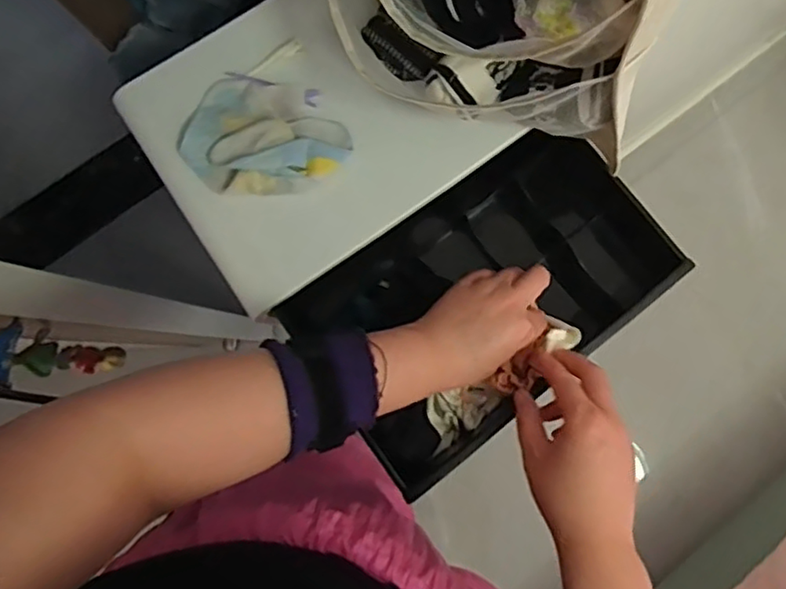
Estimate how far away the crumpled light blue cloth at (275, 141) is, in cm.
53.7
